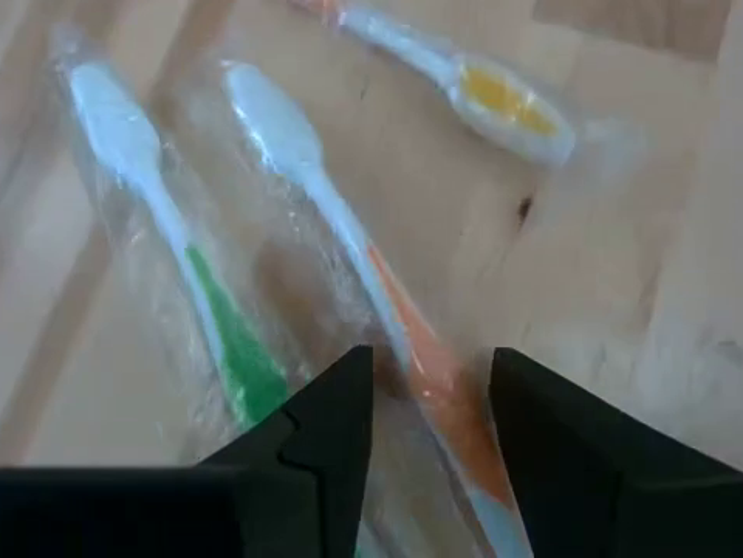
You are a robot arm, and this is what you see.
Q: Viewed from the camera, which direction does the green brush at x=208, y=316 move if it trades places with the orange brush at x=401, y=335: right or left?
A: Right
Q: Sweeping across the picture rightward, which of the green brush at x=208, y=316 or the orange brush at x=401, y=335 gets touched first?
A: The green brush
